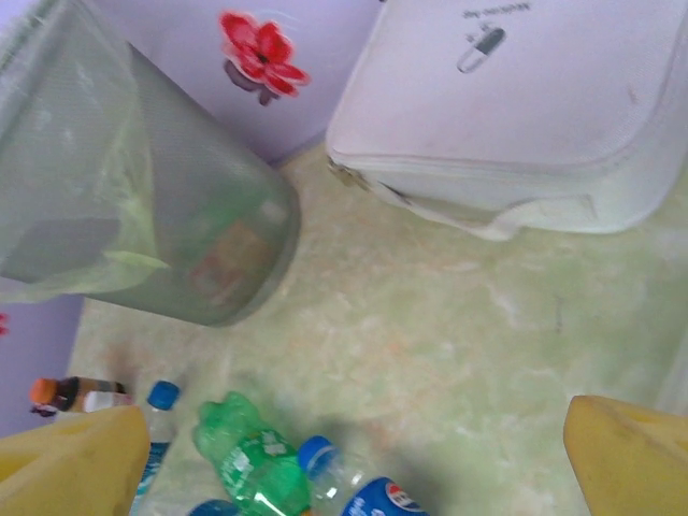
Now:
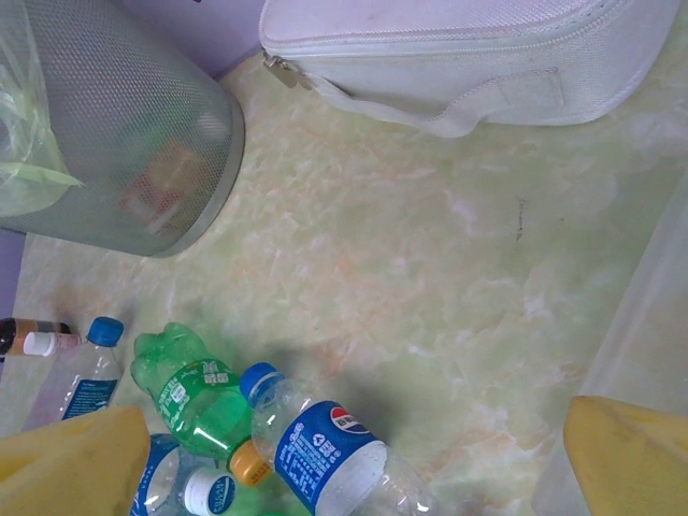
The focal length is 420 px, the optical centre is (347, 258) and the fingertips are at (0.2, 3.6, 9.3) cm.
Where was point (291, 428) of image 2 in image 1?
[352, 502]
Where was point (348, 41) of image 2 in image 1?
[407, 161]
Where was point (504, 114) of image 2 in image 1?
[542, 223]
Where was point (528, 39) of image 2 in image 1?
[565, 176]
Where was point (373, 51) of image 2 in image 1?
[429, 171]
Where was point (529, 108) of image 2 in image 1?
[564, 220]
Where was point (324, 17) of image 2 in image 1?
[386, 139]
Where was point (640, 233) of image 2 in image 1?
[670, 335]
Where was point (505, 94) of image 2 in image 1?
[544, 210]
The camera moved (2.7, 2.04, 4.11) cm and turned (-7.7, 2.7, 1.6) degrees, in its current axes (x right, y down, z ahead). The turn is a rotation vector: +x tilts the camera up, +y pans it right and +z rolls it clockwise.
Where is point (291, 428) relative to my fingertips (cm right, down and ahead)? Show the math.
Match in image 1: (352, 502)
Lens distortion: small
Corrected for the turn = (352, 502) rotated by (7.7, -2.7, -1.6) degrees = (338, 432)
Disparity in x = 338 - 291 = 47 px
Pixels from centre = 338 - 347 = -9 px
Depth = (focal length · move right - pixels from centre · move ahead) / disparity = (420 · 2.7 - (-9) · 4.11) / 47 = (1134 - (-36.99)) / 47 = 1170.99 / 47 = 24.9 cm
Right of the camera = (x - centre x) · depth / focal length = (291 - 347) · 24.9 / 420 = -3.3 cm
Down from the camera = (y - centre y) · depth / focal length = (428 - 258) · 24.9 / 420 = 10.1 cm
From the fingertips = (right, down, depth) - fingertips = (-3.3, 10.1, 24.9) - (0.2, 3.6, 9.3) = (-3.5, 6.5, 15.6) cm
Would the fingertips close on that exact spot? no
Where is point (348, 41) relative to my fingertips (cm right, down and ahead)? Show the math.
Match in image 1: (407, 161)
Lens distortion: small
Corrected for the turn = (407, 161) rotated by (7.7, -2.7, -1.6) degrees = (385, 99)
Disparity in y = 99 - 41 = 58 px
Pixels from centre = 99 - 258 = -159 px
Depth = (focal length · move down - pixels from centre · move ahead) / disparity = (420 · 2.04 - (-159) · 4.11) / 58 = (856.8 - (-653.49)) / 58 = 1510.29 / 58 = 26.0 cm
Right of the camera ≈ 0.1 cm
Down from the camera ≈ -13.6 cm
From the fingertips = (right, down, depth) - fingertips = (0.1, -13.6, 26.0) - (0.2, 3.6, 9.3) = (-0.1, -17.2, 16.7) cm
Would the fingertips close on that exact spot? no
